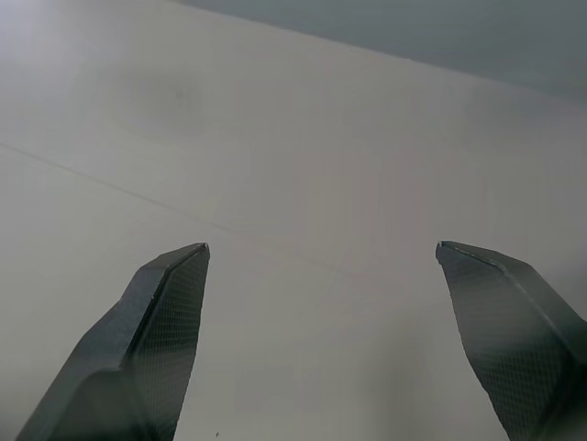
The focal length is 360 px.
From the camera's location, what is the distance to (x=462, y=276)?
0.284 ft

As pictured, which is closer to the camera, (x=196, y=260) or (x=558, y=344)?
(x=558, y=344)

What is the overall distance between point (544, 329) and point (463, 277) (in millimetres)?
25

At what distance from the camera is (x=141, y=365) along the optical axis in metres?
0.06

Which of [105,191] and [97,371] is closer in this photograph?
[97,371]

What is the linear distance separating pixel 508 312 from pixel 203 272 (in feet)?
0.23

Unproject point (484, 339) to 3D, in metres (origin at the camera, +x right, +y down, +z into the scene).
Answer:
(0.042, 0.025, 0.076)

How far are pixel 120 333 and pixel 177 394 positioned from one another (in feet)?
0.07

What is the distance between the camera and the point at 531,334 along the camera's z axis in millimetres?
65

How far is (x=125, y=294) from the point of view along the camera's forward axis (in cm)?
6.9

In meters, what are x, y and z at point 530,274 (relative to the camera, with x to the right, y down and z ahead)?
(0.049, 0.011, 0.072)

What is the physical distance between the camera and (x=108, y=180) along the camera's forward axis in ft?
0.99

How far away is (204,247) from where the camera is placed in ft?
0.33

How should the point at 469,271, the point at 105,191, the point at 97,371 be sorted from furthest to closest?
the point at 105,191
the point at 469,271
the point at 97,371

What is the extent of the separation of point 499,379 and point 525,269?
23mm

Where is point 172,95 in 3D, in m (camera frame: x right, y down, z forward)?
(-0.129, -0.140, 0.401)

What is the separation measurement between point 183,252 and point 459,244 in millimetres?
71

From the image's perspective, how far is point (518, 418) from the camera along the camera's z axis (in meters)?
0.07

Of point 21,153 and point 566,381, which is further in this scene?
point 21,153

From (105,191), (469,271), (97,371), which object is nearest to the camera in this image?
(97,371)

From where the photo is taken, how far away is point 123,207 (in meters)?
0.28

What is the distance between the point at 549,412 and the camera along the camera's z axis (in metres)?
0.06
